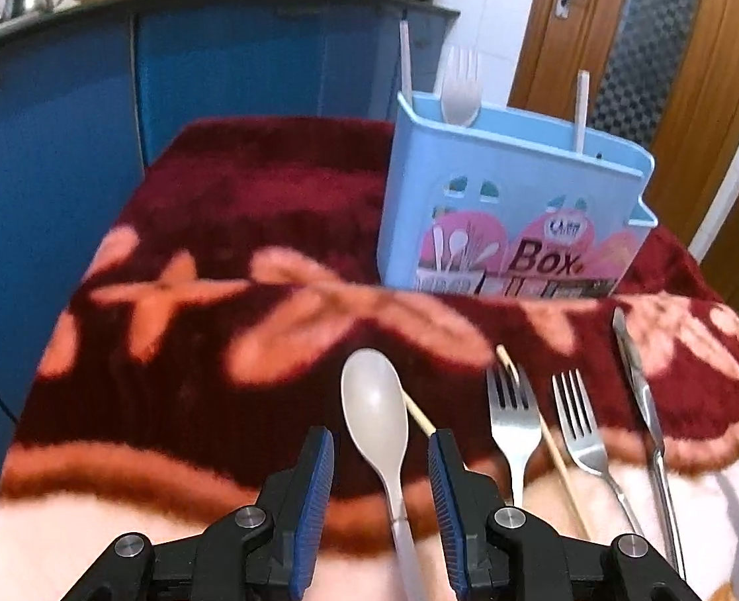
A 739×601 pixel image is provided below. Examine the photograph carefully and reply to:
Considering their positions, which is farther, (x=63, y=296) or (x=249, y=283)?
(x=63, y=296)

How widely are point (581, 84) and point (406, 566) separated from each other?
28.9 centimetres

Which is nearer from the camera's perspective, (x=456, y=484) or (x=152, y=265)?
(x=456, y=484)

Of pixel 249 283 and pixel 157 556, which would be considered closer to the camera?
pixel 157 556

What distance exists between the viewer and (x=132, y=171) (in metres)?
0.52

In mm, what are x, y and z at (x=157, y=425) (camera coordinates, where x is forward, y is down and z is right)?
(159, 54, -95)

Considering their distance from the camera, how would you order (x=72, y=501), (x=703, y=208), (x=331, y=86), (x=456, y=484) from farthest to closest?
(x=703, y=208) → (x=331, y=86) → (x=72, y=501) → (x=456, y=484)

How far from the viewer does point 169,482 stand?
0.463 feet

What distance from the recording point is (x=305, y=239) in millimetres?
289

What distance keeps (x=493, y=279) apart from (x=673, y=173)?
1.44 metres

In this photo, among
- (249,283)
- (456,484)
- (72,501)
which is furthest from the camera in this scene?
(249,283)

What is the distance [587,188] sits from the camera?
203mm

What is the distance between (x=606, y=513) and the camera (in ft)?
0.48

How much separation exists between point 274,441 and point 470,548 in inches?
4.49

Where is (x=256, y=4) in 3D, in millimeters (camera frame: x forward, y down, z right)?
(557, -519, -200)

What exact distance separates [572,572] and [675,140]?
5.246ft

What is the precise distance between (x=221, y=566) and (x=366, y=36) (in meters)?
1.11

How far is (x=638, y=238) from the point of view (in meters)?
0.24

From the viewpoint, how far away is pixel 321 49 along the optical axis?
0.78m

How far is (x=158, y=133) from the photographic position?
534mm

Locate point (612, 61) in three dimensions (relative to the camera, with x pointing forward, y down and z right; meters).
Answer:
(1.061, -0.860, 0.829)

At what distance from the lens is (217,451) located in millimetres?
155

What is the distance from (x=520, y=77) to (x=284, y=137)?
48.76 inches
